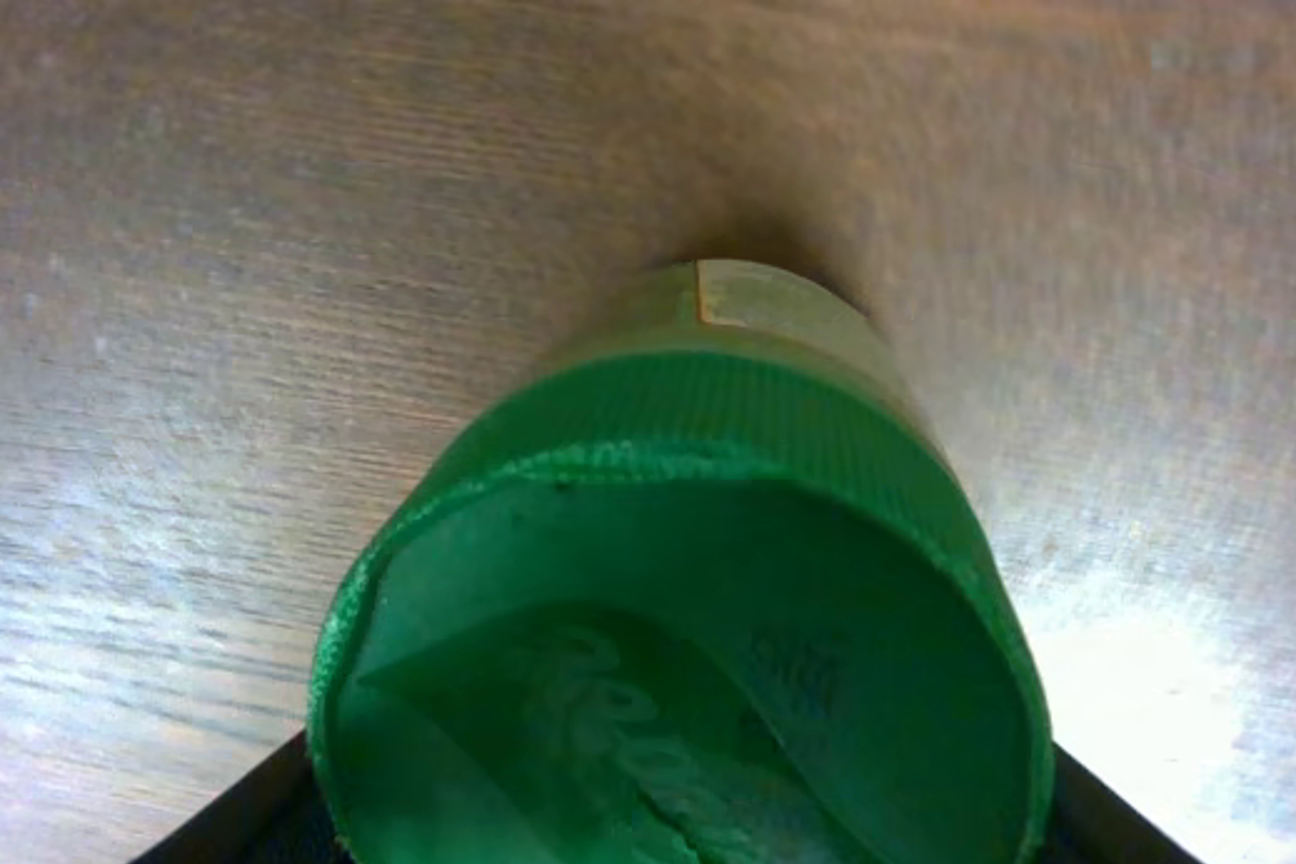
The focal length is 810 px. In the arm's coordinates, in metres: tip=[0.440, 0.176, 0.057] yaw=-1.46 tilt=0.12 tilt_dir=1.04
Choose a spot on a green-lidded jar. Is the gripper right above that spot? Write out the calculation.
Green-lidded jar: pixel (680, 695)
Spot straight below the gripper: (662, 744)
Offset right in the picture ≈ 0.003 m
Offset up in the picture ≈ 0.019 m
Picture right, in the arm's axes = (cos(yaw), sin(yaw)) = (cos(-1.46), sin(-1.46)) = (0.111, -0.994)
Picture up, in the arm's axes = (-sin(yaw), cos(yaw)) = (0.994, 0.111)
Move = offset right · picture right + offset up · picture up = 0.003 · (0.111, -0.994) + 0.019 · (0.994, 0.111) = (0.019, -0.001) m
New position = tip + move = (0.440, 0.176) + (0.019, -0.001) = (0.459, 0.175) m
Length of the move = √(0.019² + (-0.001)²) = 0.019 m
Lined up (within 0.02 m)? 0.019 < 0.02, so yes
